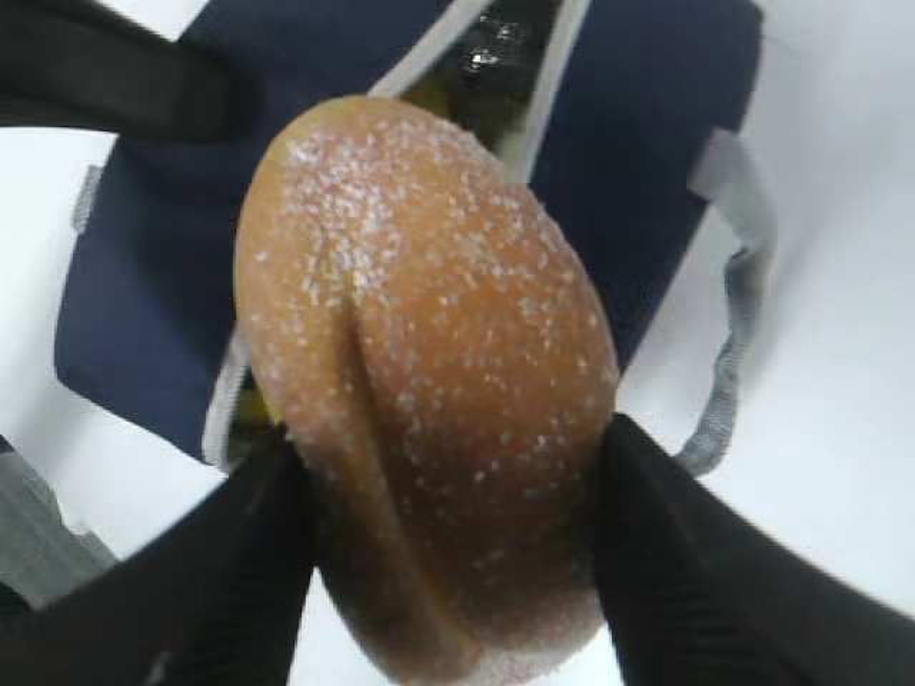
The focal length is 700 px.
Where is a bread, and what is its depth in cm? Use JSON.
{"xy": [421, 315], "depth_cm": 10.2}
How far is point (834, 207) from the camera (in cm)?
35.0
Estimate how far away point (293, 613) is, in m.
0.102
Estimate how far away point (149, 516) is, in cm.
48.2
